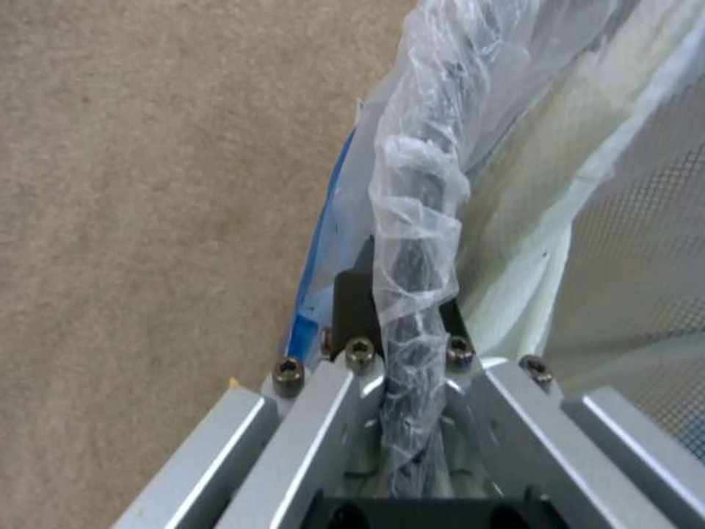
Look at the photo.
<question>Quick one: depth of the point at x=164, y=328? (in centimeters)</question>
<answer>The point at x=164, y=328 sits about 29.8 centimeters away.</answer>
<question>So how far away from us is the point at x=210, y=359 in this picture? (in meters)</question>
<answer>The camera is 0.303 meters from the point at x=210, y=359.</answer>
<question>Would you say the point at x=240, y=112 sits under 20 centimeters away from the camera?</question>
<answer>no</answer>
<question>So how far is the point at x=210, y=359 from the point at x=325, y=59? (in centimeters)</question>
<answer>That's roughly 25.8 centimeters.</answer>
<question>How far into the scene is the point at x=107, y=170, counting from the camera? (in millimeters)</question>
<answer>The depth is 306 millimeters.</answer>
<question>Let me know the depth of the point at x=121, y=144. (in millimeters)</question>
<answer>313 millimeters from the camera.</answer>
